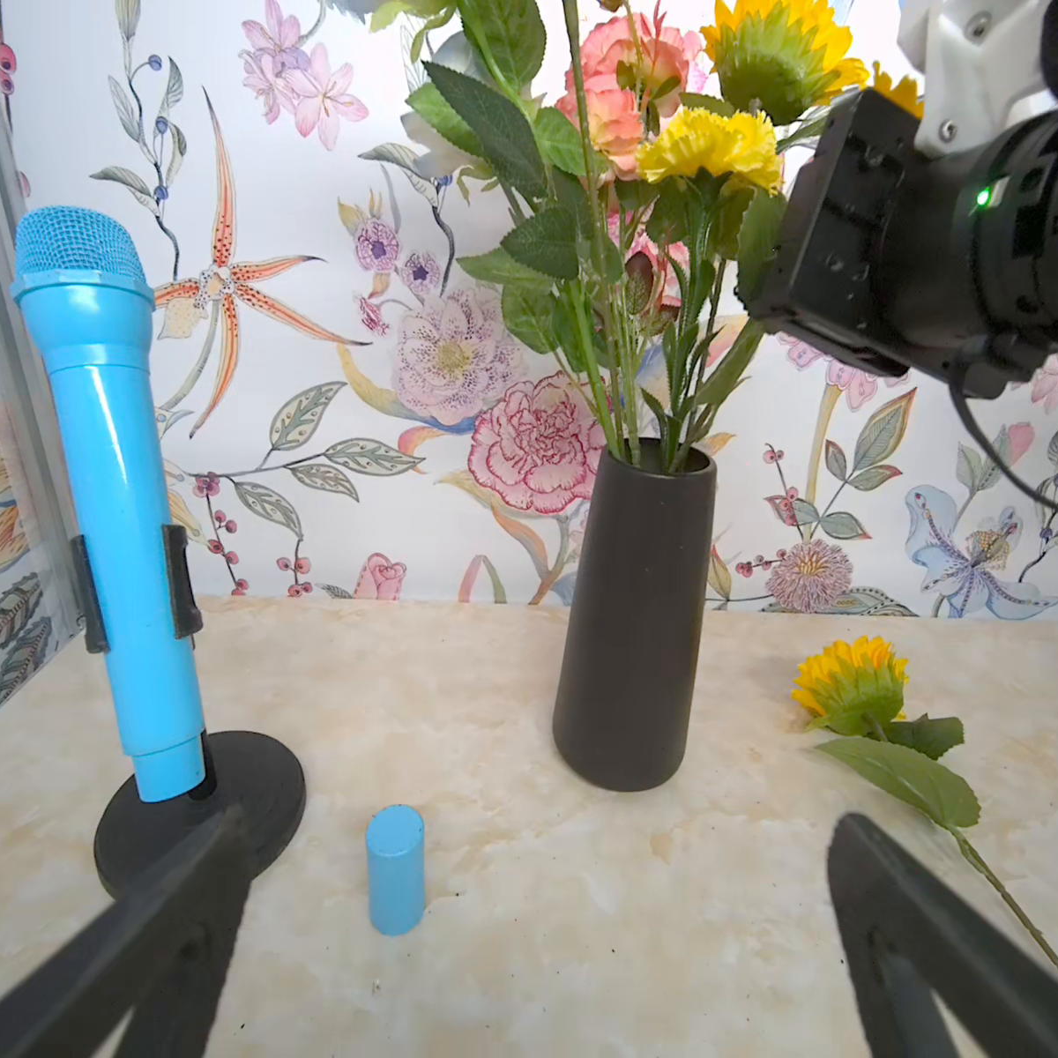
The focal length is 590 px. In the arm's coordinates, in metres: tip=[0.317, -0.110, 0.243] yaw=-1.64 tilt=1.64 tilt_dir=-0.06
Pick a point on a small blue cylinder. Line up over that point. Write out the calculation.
Small blue cylinder: at (397, 868)
Where the gripper would land: below the picture
Offset right in the picture: about -0.058 m
Offset up in the picture: about 0.139 m
Picture right, in the arm's axes = (cos(yaw), sin(yaw)) = (cos(-1.64), sin(-1.64)) = (-0.069, -0.998)
Picture up, in the arm's axes = (-sin(yaw), cos(yaw)) = (0.998, -0.069)
Move = offset right * picture right + offset up * picture up = -0.058 * (-0.069, -0.998) + 0.139 * (0.998, -0.069) = (0.143, 0.048) m
Goal = tip + move = (0.317, -0.110) + (0.143, 0.048) = (0.460, -0.062) m
Distance to move = sqrt(0.143^2 + 0.048^2) = 0.151 m
Already lined up (within 0.02 m)? 0.151 >= 0.02, so no
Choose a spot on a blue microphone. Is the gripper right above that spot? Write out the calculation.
Blue microphone: at (106, 474)
Where the gripper would land: below the picture
Offset right in the picture: about -0.180 m
Offset up in the picture: about 0.162 m
Picture right, in the arm's axes = (cos(yaw), sin(yaw)) = (cos(-1.64), sin(-1.64)) = (-0.069, -0.998)
Picture up, in the arm's axes = (-sin(yaw), cos(yaw)) = (0.998, -0.069)
Move = offset right * picture right + offset up * picture up = -0.180 * (-0.069, -0.998) + 0.162 * (0.998, -0.069) = (0.174, 0.168) m
Goal = tip + move = (0.317, -0.110) + (0.174, 0.168) = (0.491, 0.058) m
Distance to move = sqrt(0.174^2 + 0.168^2) = 0.242 m
Lined up (within 0.02 m)? 0.242 >= 0.02, so no
